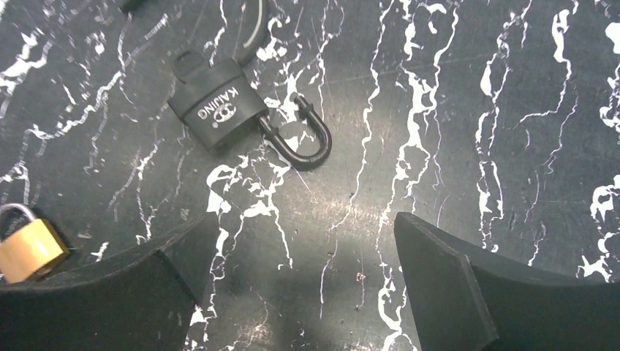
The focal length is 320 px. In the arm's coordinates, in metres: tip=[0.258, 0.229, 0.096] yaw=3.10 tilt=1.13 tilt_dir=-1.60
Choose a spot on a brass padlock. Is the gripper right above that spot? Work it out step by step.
Brass padlock: pixel (33, 248)
Going straight down, the gripper lands at: (307, 233)
Offset right in the picture ≈ -0.182 m
Offset up in the picture ≈ -0.011 m
Picture right, in the arm's axes = (cos(yaw), sin(yaw)) = (cos(3.10), sin(3.10)) = (-0.999, 0.042)
Picture up, in the arm's axes = (-sin(yaw), cos(yaw)) = (-0.042, -0.999)
Move = offset right · picture right + offset up · picture up = -0.182 · (-0.999, 0.042) + (-0.011) · (-0.042, -0.999) = (0.182, 0.003) m
Target = tip + move = (0.258, 0.229) + (0.182, 0.003) = (0.440, 0.232) m
Distance to move = √(0.182² + 0.003²) = 0.182 m
Lined up (within 0.02 m)? 0.182 ≥ 0.02, so no
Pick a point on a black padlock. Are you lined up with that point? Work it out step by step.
Black padlock: pixel (216, 102)
Going straight down, the gripper lands at: (307, 233)
Offset right in the picture ≈ -0.063 m
Offset up in the picture ≈ 0.087 m
Picture right, in the arm's axes = (cos(yaw), sin(yaw)) = (cos(3.10), sin(3.10)) = (-0.999, 0.042)
Picture up, in the arm's axes = (-sin(yaw), cos(yaw)) = (-0.042, -0.999)
Move = offset right · picture right + offset up · picture up = -0.063 · (-0.999, 0.042) + 0.087 · (-0.042, -0.999) = (0.059, -0.090) m
Target = tip + move = (0.258, 0.229) + (0.059, -0.090) = (0.317, 0.139) m
Distance to move = √(0.059² + (-0.090)²) = 0.108 m
Lined up (within 0.02 m)? 0.108 ≥ 0.02, so no
